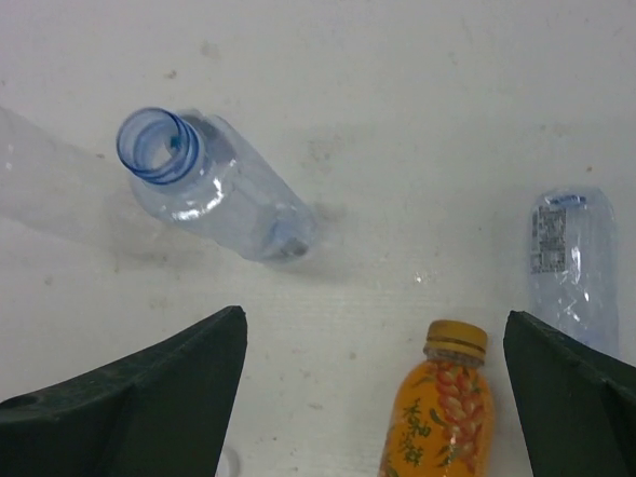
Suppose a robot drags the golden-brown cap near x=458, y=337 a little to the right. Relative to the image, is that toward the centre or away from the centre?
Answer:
away from the centre
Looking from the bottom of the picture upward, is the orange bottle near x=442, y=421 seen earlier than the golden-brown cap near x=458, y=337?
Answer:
yes
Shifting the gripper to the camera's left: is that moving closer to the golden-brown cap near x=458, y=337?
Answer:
no
